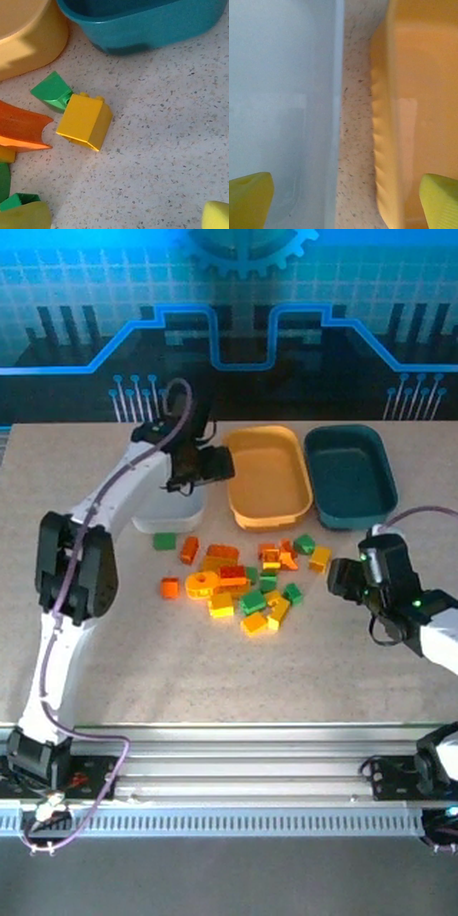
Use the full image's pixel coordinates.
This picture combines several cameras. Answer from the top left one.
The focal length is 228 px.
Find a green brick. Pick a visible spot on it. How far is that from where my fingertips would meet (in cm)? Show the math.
Where the fingertips would meet: at (125, 213), depth ~ 9.3 cm
Green brick: at (53, 91), depth ~ 20.7 cm
Forward = object depth - fingertip depth = 20.7 - 9.3 = 11.4 cm
Right of the fingertips ~ -6.4 cm
Down from the fingertips ~ -6.8 cm
Straight-line distance = sqrt(forward**2 + right**2 + down**2) = sqrt(11.4**2 + (-6.4)**2 + (-6.8)**2) = 14.7 cm
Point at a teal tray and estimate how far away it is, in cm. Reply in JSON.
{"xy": [138, 15], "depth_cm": 17.7}
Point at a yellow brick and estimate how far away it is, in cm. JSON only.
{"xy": [84, 122], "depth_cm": 19.0}
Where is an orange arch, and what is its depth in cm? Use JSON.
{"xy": [5, 124], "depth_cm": 19.8}
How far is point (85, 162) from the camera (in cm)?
21.3
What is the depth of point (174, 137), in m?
0.202
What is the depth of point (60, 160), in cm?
21.9
